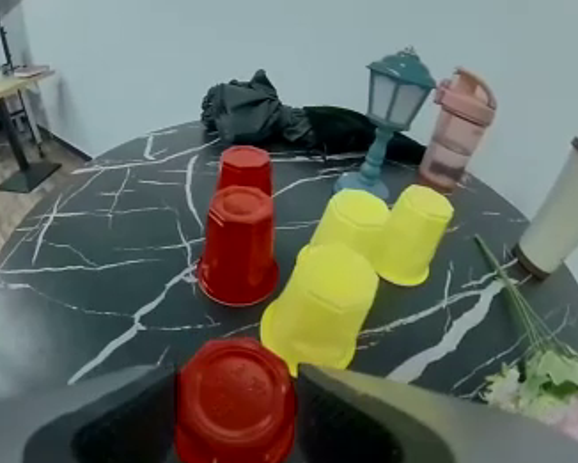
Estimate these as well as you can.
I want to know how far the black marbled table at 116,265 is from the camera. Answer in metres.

The estimated depth of the black marbled table at 116,265 from the camera is 0.216 m.

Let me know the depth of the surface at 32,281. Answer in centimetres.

The surface at 32,281 appears at a camera distance of 17.9 cm.

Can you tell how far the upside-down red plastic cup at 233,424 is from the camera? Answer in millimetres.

The estimated depth of the upside-down red plastic cup at 233,424 from the camera is 79 mm.

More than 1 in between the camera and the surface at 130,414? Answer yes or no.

Yes.

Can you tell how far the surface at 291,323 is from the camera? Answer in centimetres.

Along the camera's viewing axis, the surface at 291,323 is 16.0 cm out.

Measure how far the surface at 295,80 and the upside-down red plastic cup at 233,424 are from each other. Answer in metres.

Straight-line distance, the surface at 295,80 to the upside-down red plastic cup at 233,424: 0.735 m.

